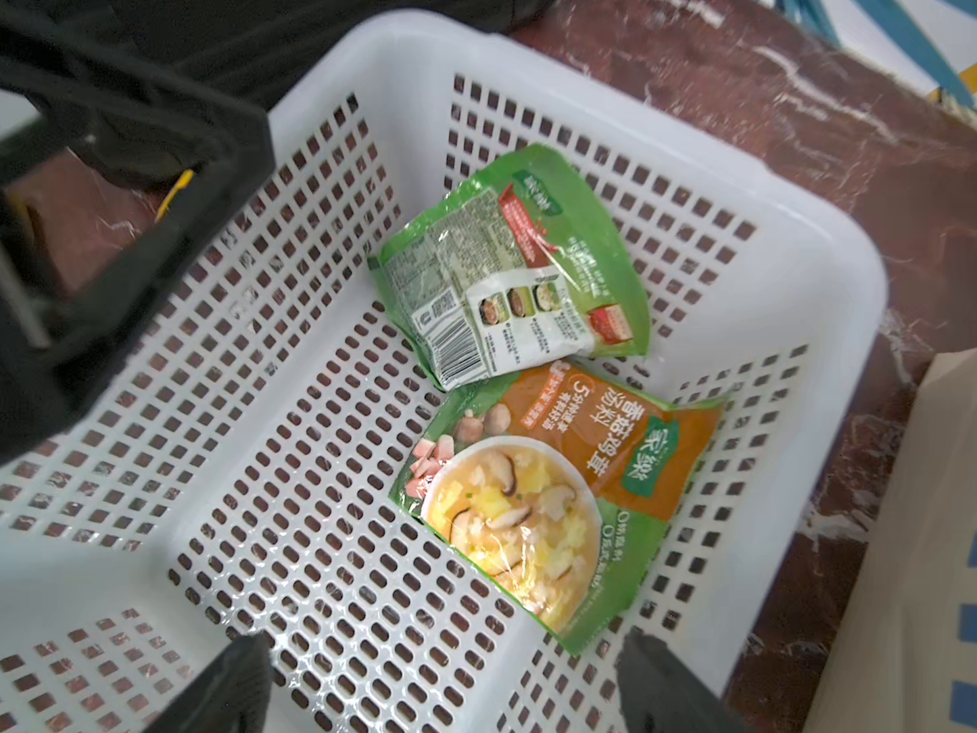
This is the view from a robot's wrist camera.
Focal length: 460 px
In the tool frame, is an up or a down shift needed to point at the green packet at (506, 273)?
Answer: up
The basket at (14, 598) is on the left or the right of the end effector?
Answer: left
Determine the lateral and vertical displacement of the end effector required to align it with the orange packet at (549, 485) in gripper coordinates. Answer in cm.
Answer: right 5.4; down 5.5
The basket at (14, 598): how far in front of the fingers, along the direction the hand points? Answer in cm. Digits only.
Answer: 7.6
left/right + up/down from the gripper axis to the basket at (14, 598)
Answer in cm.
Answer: left 18.6; down 7.2
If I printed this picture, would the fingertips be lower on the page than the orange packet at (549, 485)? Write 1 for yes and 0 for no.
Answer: 1
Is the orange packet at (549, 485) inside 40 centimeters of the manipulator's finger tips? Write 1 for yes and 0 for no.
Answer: 1
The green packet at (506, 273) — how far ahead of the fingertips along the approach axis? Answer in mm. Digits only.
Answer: 197
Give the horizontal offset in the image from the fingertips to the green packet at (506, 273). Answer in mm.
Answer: right 34
